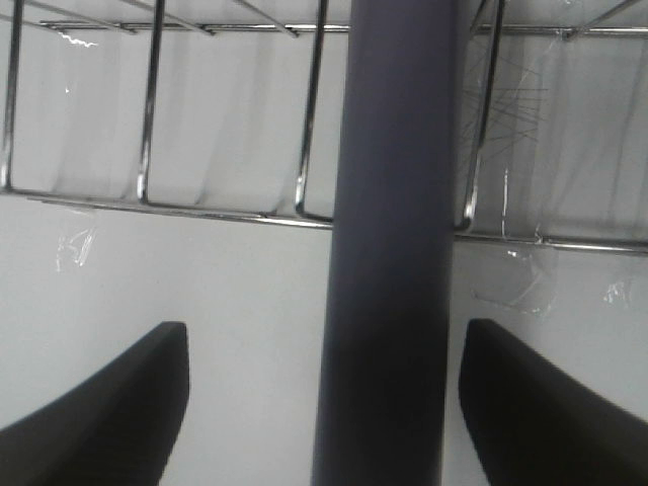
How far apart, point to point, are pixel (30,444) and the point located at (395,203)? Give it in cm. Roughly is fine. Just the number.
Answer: 8
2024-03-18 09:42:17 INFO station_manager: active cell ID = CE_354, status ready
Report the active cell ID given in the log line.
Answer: The active cell ID is CE_354.
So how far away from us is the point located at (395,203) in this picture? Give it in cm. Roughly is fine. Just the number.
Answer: 11
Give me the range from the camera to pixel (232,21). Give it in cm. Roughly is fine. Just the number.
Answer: 22
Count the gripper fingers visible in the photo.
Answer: Two fingers
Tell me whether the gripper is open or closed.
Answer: The gripper is open.
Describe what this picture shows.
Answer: A long dark object runs down the middle of the view over a metal wire rack and a pale surface, with blurry black gripper fingers near the bottom.
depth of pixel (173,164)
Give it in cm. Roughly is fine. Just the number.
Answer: 23
